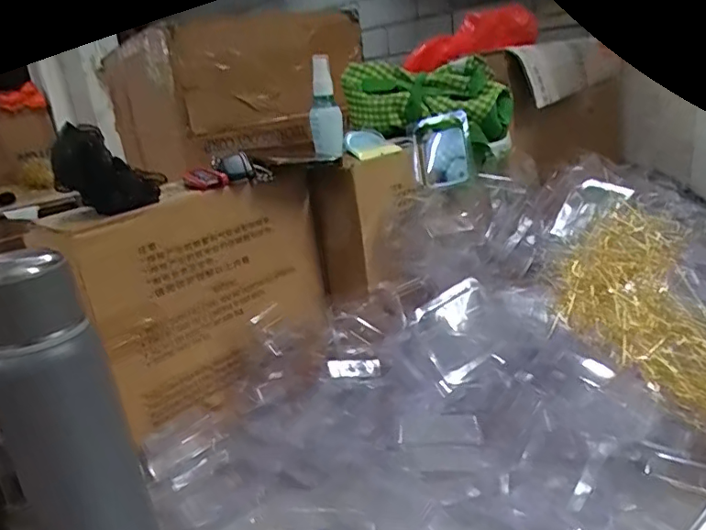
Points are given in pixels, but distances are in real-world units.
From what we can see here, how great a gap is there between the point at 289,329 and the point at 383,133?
292 mm

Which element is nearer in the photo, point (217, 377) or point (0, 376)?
point (0, 376)

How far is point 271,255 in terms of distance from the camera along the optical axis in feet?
2.08

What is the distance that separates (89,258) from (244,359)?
20.8cm

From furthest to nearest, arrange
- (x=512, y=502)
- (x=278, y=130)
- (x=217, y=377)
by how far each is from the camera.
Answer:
1. (x=278, y=130)
2. (x=217, y=377)
3. (x=512, y=502)

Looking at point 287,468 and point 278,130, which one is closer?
point 287,468

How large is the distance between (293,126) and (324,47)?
0.15 metres

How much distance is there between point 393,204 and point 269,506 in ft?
1.20

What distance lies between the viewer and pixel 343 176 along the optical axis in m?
0.62

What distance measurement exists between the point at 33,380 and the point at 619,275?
0.47 meters

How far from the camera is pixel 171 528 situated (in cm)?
50.8

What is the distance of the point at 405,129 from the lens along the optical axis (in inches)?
28.33

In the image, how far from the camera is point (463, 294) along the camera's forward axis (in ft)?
1.84

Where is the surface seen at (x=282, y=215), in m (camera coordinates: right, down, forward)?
(-0.081, -0.057, 0.633)

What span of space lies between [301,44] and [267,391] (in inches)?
21.83

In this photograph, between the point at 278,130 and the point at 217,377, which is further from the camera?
the point at 278,130

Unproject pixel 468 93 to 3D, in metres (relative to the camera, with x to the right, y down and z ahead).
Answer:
(0.146, -0.217, 0.694)

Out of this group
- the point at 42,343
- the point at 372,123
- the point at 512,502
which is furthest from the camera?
the point at 372,123

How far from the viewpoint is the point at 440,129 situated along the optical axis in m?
0.70

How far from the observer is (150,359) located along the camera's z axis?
56.0cm

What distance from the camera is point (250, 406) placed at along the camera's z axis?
1.963ft

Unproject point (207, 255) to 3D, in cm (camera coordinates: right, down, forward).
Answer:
(-15.5, -1.0, 58.1)

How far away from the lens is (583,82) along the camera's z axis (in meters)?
0.84
